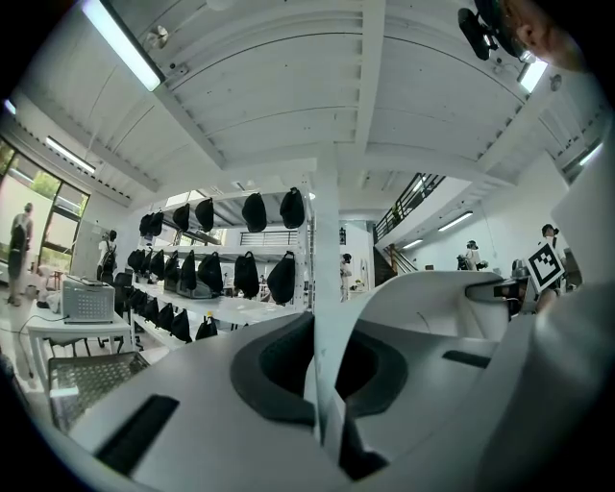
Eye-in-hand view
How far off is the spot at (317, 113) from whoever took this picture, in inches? 47.9 inches.
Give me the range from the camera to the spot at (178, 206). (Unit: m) 1.037 meters.
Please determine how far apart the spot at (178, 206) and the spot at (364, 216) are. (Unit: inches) 302.5 inches.
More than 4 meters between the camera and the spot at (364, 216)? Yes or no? Yes.
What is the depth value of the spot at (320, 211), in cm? 138.8 centimeters.
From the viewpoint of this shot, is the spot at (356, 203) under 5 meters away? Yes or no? No.
